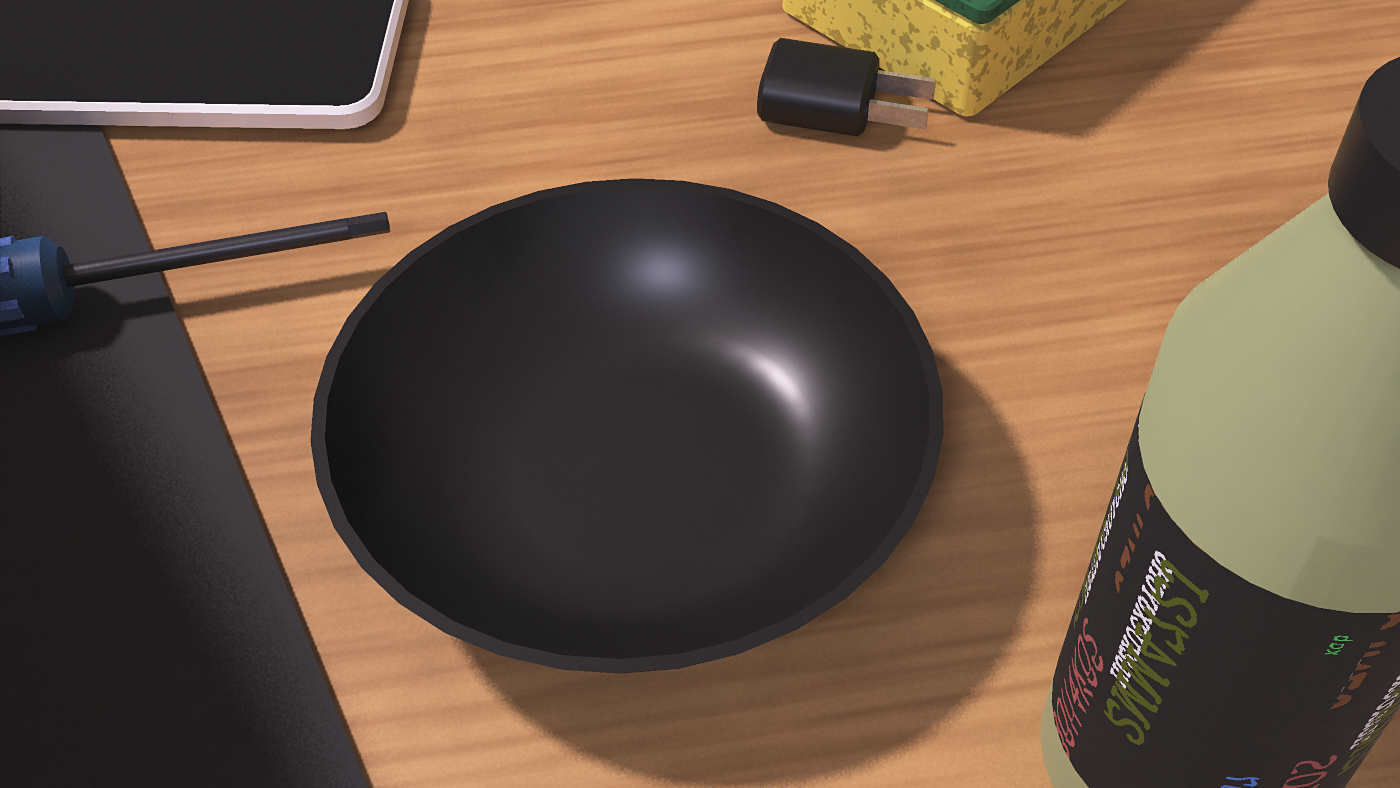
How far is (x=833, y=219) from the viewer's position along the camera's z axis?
1.380 ft

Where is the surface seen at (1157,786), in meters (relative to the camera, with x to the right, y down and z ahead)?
(0.081, 0.070, 0.283)

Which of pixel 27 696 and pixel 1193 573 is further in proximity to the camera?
pixel 27 696

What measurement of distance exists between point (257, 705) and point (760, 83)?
8.36 inches

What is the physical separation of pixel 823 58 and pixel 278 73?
15.1 cm

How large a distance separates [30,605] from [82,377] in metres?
0.064

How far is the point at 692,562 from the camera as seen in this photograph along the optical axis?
34.8 centimetres

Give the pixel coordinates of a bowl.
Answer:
(627,425)

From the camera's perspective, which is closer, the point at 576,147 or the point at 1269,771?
the point at 1269,771

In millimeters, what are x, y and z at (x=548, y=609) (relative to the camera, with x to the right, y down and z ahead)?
(-32, 46, 337)

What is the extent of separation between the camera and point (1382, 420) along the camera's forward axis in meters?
0.209

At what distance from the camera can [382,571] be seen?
0.316 meters

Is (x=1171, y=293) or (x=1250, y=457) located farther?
(x=1171, y=293)

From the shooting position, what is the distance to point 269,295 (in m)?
0.405

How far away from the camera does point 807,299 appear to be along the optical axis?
14.87 inches

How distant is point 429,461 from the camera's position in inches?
14.17

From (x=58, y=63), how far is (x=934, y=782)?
312mm

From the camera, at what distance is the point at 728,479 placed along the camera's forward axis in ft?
1.188
